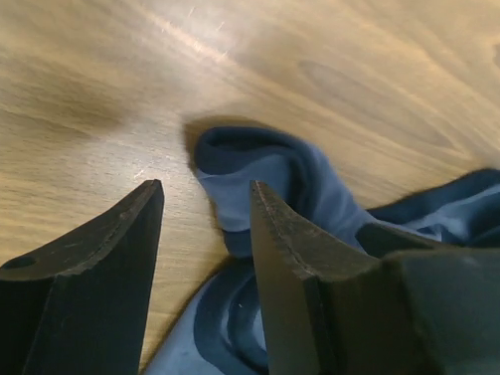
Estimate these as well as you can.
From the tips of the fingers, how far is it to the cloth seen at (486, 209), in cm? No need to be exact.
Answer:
26 centimeters
